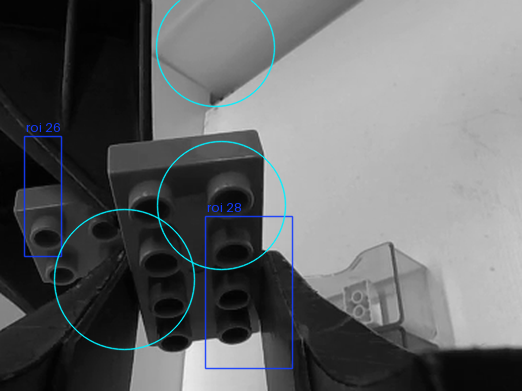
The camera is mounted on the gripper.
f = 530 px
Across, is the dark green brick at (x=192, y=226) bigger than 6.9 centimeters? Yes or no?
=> no
